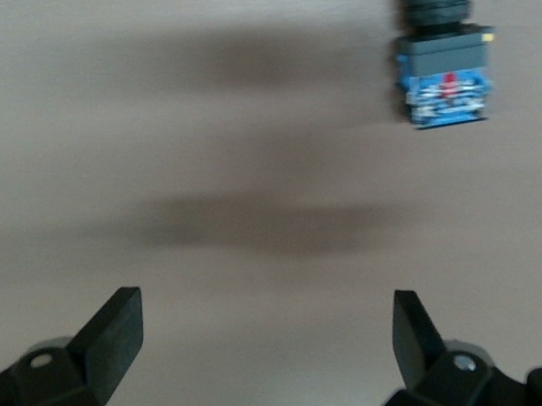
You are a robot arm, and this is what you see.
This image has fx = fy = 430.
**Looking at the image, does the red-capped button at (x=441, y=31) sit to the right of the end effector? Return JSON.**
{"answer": true}

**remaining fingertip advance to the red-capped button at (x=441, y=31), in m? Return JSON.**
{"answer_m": 0.033}

